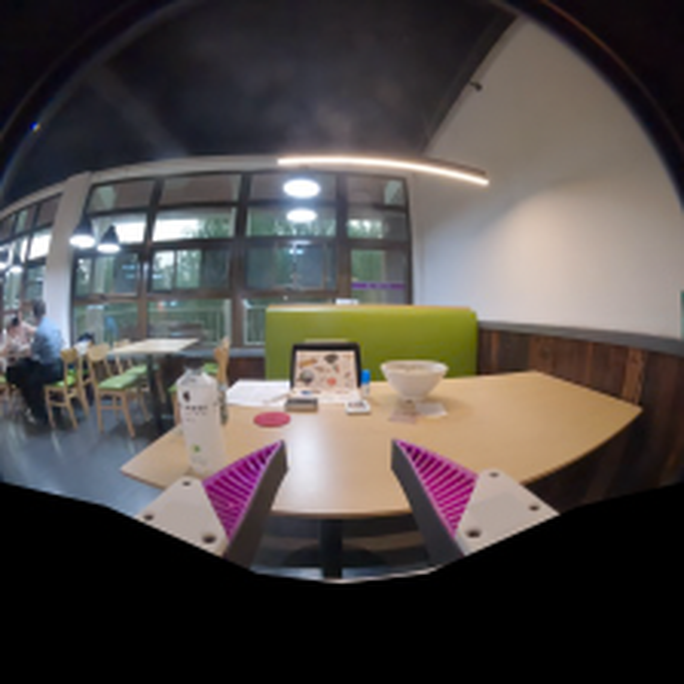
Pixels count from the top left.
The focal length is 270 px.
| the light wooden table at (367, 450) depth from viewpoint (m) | 0.48 |
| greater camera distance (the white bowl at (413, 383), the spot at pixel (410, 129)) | spot at pixel (410, 129) |
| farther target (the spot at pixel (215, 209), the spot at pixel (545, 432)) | spot at pixel (215, 209) |
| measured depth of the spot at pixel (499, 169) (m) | 1.20 |
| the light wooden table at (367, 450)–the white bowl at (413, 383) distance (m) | 0.29 |
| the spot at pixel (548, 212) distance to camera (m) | 0.89 |
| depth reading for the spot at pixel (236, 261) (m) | 2.94 |
